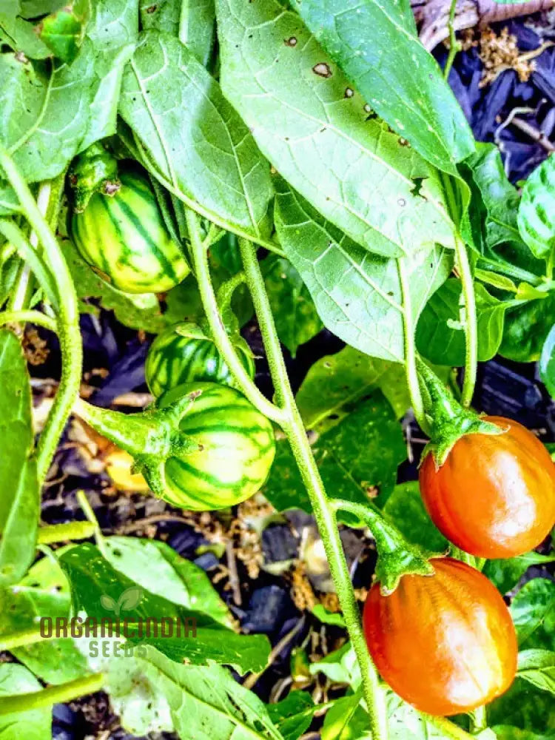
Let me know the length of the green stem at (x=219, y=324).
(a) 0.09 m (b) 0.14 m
(a)
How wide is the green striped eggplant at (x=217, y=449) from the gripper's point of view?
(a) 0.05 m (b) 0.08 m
(a)
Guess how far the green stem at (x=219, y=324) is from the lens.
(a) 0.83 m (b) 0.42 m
(b)
